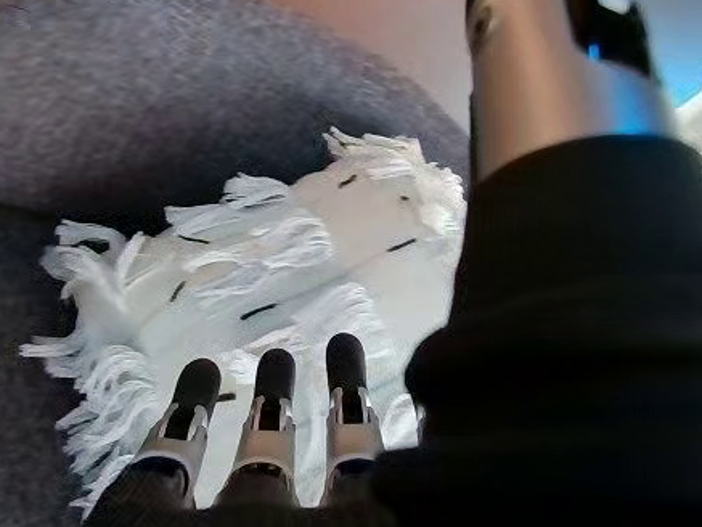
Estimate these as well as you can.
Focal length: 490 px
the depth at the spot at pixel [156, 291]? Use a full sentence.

The camera sees the spot at pixel [156, 291] at a depth of 37.1 cm.

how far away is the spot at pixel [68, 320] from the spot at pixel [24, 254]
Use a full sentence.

The spot at pixel [68, 320] lies at a distance from the spot at pixel [24, 254] of about 6.4 cm.

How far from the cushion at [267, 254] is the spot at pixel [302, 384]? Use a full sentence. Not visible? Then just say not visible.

A straight line from the spot at pixel [302, 384] to the cushion at [267, 254] would be 10.3 cm long.

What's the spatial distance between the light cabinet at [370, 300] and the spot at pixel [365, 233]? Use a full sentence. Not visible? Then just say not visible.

not visible

